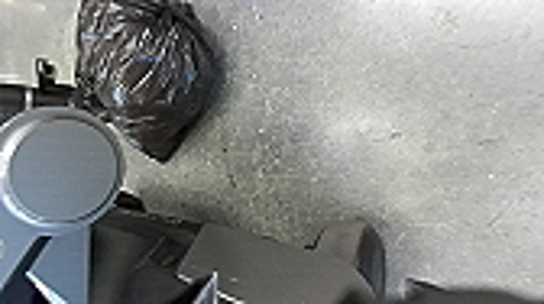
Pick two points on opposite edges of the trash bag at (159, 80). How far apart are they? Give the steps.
True span ≈ 23.1 cm
Edges: (76, 80), (212, 80)
Span in the image = 212 - 76 = 136 px
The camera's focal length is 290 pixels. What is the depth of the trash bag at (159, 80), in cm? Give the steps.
Distance = focal length × true span / span in the image = 290 × 23.1 / 136 = 49.3 cm
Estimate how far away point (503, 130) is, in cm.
35.4
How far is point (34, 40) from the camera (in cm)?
107.6
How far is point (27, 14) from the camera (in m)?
1.107
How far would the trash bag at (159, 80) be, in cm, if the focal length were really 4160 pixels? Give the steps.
Distance = focal length × true span / span in the image = 4160 × 23.1 / 136 = 706.6 cm
